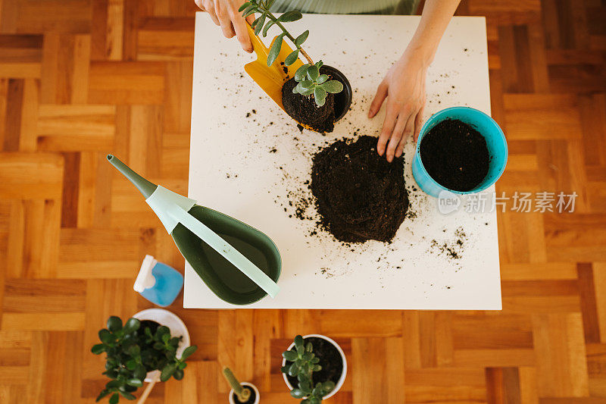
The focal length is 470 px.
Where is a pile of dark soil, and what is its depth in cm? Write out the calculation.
Position in the image: (359, 191)
Edges: (332, 144), (387, 241)
Size in pixels = √((387 - 332)² + (241 - 144)²) = 112 px
Real size ≈ 19.4 cm
Depth = focal length × real size / size in pixels = 470 × 19.4 / 112 = 81.4 cm
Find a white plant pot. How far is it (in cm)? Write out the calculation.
Position in the image: (171, 326)
Edges: (159, 378), (163, 308)
Size in pixels = √((163 - 159)² + (378 - 308)²) = 70 px
Real size ≈ 17.9 cm
Depth = focal length × real size / size in pixels = 470 × 17.9 / 70 = 120.2 cm
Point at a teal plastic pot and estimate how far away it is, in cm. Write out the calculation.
Position in the image: (484, 130)
Edges: (413, 176), (501, 129)
Size in pixels = √((501 - 413)² + (176 - 129)²) = 100 px
Real size ≈ 16.1 cm
Depth = focal length × real size / size in pixels = 470 × 16.1 / 100 = 75.7 cm
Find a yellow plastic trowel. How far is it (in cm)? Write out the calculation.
Position in the image: (273, 71)
Edges: (247, 23), (283, 109)
Size in pixels = √((283 - 247)² + (109 - 23)²) = 93 px
Real size ≈ 15.4 cm
Depth = focal length × real size / size in pixels = 470 × 15.4 / 93 = 77.8 cm
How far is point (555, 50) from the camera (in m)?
1.39
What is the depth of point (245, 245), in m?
0.79
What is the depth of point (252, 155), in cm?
83.7
